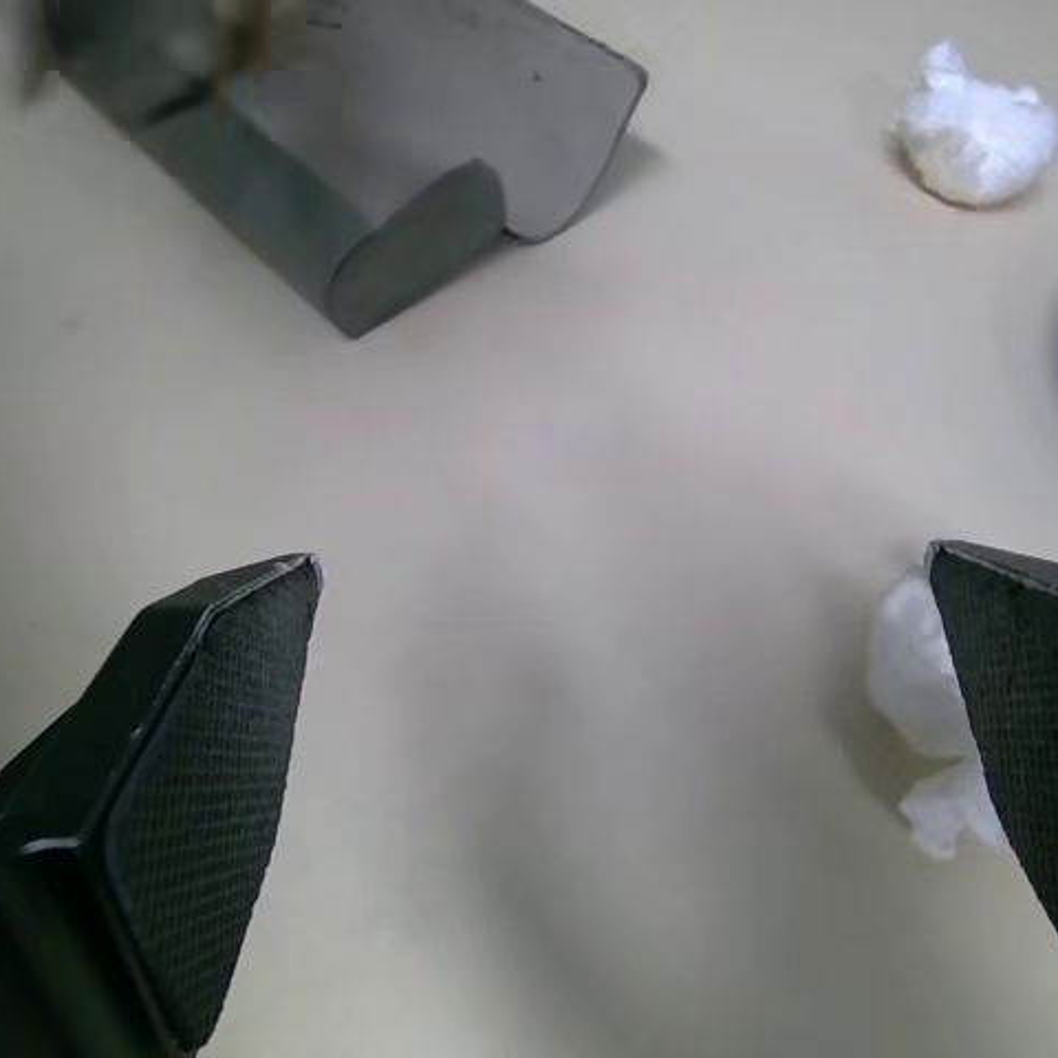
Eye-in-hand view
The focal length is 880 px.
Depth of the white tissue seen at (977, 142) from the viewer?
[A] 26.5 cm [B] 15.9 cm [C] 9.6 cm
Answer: A
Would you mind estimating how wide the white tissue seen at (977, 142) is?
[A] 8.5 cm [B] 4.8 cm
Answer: B
